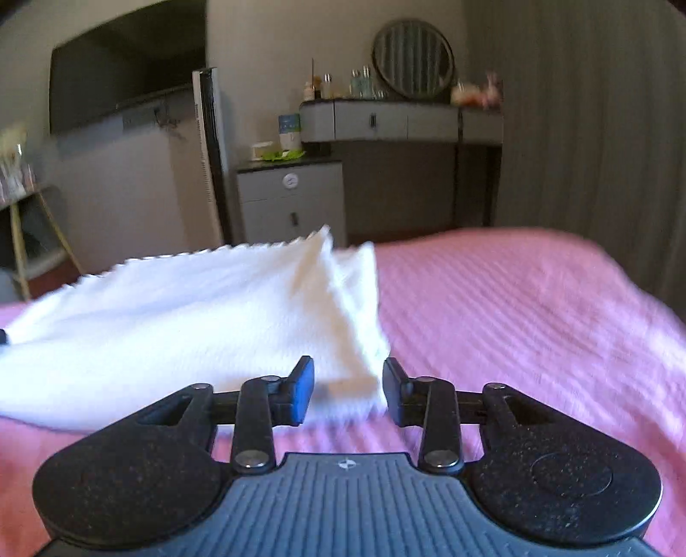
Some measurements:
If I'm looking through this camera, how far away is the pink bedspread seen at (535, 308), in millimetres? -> Around 256 mm
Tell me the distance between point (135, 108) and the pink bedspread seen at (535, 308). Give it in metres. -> Around 1.827 m
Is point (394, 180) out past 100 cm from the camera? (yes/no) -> Yes
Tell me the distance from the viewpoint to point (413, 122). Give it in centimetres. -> Around 114.7 cm
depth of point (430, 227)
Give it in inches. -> Around 71.3 in
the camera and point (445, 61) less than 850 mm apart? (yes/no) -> No
